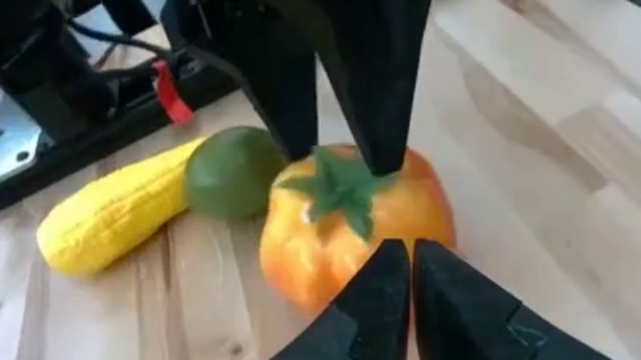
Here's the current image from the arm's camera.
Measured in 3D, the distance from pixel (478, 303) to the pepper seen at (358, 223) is 0.107 m.
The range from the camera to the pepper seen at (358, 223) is 0.180 m.
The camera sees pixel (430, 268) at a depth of 0.088 m.
